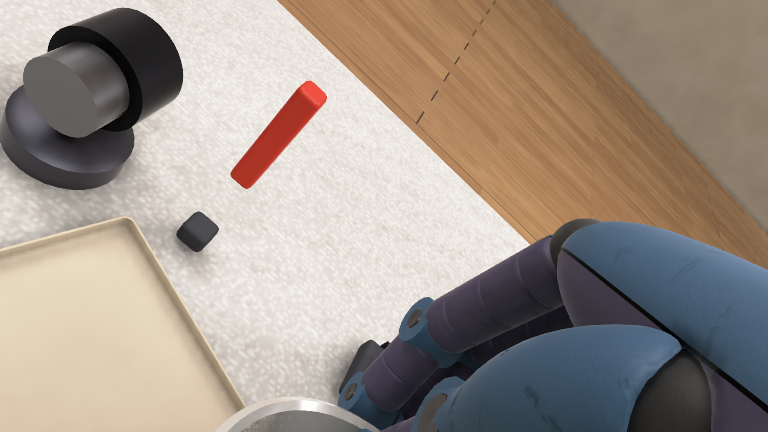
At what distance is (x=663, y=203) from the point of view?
14.606 feet

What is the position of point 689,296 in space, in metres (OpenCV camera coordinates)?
(0.047, 0.012, 0.087)

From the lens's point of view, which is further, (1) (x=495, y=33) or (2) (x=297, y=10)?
(1) (x=495, y=33)

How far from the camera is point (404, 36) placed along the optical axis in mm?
3063

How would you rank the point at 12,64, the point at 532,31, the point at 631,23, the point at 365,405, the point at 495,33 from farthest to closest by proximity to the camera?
1. the point at 631,23
2. the point at 532,31
3. the point at 495,33
4. the point at 12,64
5. the point at 365,405

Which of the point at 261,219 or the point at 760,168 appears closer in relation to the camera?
the point at 261,219

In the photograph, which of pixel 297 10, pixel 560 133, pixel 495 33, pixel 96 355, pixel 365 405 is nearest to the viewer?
pixel 365 405

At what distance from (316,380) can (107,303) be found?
8.54 inches

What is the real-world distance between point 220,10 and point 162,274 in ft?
1.51

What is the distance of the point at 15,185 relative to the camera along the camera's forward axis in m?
0.50

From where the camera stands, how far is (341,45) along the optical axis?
258.3 cm

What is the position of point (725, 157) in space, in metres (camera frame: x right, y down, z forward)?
(3.625, -0.621, 6.016)

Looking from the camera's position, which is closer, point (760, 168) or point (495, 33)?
point (495, 33)

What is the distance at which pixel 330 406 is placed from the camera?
0.510ft

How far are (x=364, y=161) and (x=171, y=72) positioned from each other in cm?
37.0

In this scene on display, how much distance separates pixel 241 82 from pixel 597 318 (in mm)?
726

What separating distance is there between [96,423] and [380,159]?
1.801 feet

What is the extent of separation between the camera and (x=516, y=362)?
0.325 feet

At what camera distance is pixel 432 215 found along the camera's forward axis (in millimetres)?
884

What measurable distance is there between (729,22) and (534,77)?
263.3 centimetres

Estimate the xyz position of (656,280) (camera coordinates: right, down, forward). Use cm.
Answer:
(4.5, 1.1, 9.4)

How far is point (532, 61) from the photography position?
4.26 metres

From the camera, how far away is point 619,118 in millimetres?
4974
